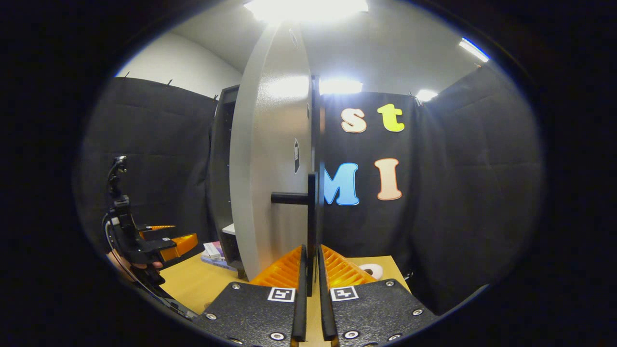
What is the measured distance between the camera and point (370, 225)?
0.848 meters

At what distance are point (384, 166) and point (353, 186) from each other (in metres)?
0.255

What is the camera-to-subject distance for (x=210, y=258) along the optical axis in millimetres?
550

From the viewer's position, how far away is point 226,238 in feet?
1.578

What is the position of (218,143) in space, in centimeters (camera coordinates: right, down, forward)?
(-31.3, -13.3, 45.5)

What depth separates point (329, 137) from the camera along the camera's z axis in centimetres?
99.9

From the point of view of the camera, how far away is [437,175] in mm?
696

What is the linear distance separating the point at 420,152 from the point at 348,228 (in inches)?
29.56

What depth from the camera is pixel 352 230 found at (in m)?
0.864

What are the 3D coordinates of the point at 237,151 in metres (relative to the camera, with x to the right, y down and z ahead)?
(-0.046, -0.019, 0.090)

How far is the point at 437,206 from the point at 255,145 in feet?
3.260

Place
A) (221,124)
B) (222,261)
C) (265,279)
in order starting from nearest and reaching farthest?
(265,279) < (221,124) < (222,261)

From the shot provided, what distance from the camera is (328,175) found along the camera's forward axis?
0.945 metres

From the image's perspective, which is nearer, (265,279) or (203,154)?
(265,279)

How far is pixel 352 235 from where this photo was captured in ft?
2.819

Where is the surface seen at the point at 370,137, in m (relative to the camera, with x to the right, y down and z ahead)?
(0.411, -0.302, 0.946)

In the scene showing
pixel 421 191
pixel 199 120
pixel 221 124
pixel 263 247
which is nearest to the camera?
pixel 263 247

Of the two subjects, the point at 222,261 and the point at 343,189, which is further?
the point at 343,189

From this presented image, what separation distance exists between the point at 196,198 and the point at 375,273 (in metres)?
1.207

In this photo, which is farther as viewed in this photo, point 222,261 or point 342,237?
point 342,237

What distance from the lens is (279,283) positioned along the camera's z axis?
0.072 m

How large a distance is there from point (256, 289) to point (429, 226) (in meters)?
1.003

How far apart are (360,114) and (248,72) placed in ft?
3.511
